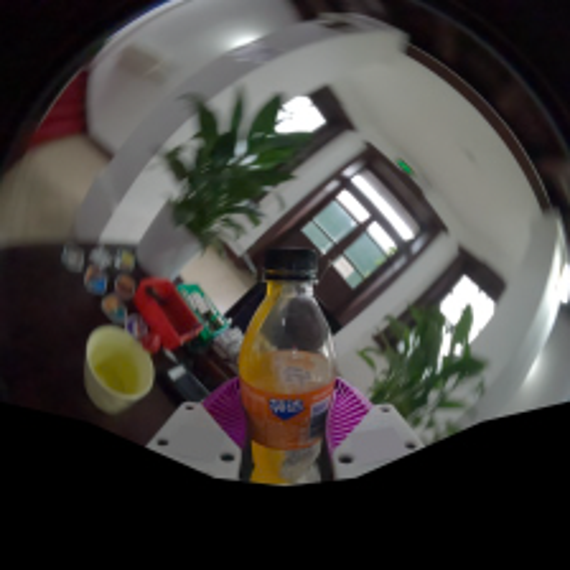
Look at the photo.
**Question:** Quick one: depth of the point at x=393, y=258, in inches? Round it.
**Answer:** It's 130 in away.

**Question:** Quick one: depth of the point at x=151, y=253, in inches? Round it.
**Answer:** It's 18 in away.

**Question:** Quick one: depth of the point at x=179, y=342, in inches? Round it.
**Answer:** It's 15 in away.

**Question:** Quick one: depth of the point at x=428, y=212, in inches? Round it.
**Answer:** It's 110 in away.

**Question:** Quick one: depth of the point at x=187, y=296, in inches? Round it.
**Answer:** It's 19 in away.

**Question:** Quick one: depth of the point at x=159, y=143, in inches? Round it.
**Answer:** It's 33 in away.

